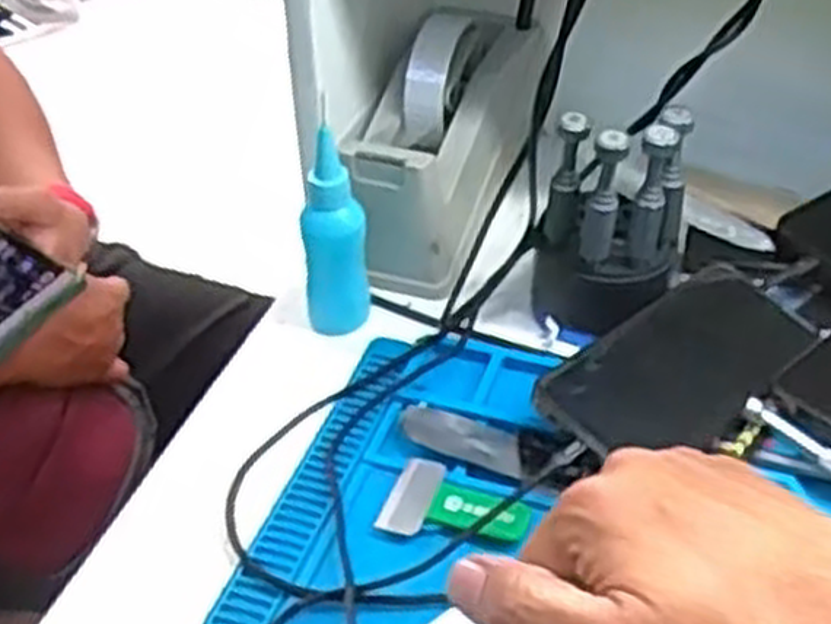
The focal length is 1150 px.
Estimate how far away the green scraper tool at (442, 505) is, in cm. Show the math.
Opposite edges: (395, 479), (521, 540)
Actual span across the view ≈ 6.4 cm
Span in the image = √((521 − 395)² + (540 − 479)²) = 140 px
Distance from the camera = focal length × actual span / span in the image = 1150 × 6.4 / 140 = 52.6 cm
